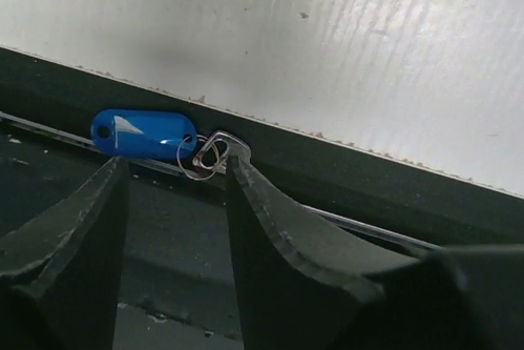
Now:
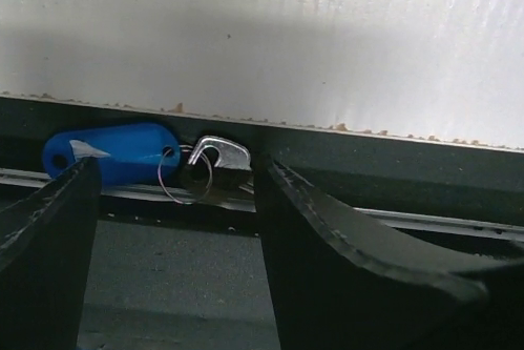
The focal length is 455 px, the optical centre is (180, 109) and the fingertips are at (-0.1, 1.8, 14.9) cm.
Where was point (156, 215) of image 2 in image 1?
[170, 183]
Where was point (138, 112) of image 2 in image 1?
[171, 98]
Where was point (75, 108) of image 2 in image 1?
[126, 88]
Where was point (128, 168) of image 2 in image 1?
[154, 146]
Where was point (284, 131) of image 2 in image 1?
[275, 131]
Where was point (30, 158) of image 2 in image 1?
[82, 125]
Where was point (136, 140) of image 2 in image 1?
[165, 125]
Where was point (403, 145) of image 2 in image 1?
[364, 157]
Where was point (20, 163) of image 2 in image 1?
[73, 128]
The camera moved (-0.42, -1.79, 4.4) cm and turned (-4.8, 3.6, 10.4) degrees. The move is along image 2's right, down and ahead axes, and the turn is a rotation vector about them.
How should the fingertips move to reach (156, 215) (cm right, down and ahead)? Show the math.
Match in image 1: (170, 183)
Lens distortion: small
Without the rotation = (170, 183) rotated by (4.8, -3.6, -10.4) degrees = (152, 148)
Parallax in y = 148 − 215 = -67 px
Pixels from centre = 148 − 109 = 39 px
Depth = (focal length × move down − pixels from centre × move ahead) ÷ parallax = (455 × (-1.79) − 39 × 4.4) ÷ (-67) = (-814.45 − 171.6) ÷ (-67) = -986.05 ÷ (-67) = 14.7 cm
Right of the camera = (x − centre x) × depth ÷ focal length = (156 − 180) × 14.7 ÷ 455 = -0.8 cm
Down from the camera = (y − centre y) × depth ÷ focal length = (215 − 109) × 14.7 ÷ 455 = 3.4 cm
Offset = (right, down, depth) − fingertips = (-0.8, 3.4, 14.7) − (-0.1, 1.8, 14.9) = (-0.7, 1.6, -0.2) cm
Between the fingers? yes
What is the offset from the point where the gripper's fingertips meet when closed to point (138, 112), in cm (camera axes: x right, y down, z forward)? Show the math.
Match in image 1: (171, 98)
Lens distortion: small
Without the rotation = (171, 98) rotated by (4.8, -3.6, -10.4) degrees = (137, 64)
Parallax in y = 64 − 112 = -48 px
Pixels from centre = 64 − 109 = -45 px
Depth = (focal length × move down − pixels from centre × move ahead) ÷ parallax = (455 × (-1.79) − (-45) × 4.4) ÷ (-48) = (-814.45 − (-198)) ÷ (-48) = -616.45 ÷ (-48) = 12.8 cm
Right of the camera = (x − centre x) × depth ÷ focal length = (138 − 180) × 12.8 ÷ 455 = -1.2 cm
Down from the camera = (y − centre y) × depth ÷ focal length = (112 − 109) × 12.8 ÷ 455 = 0.1 cm
Offset = (right, down, depth) − fingertips = (-1.2, 0.1, 12.8) − (-0.1, 1.8, 14.9) = (-1.1, -1.7, -2.1) cm
Between the fingers? no
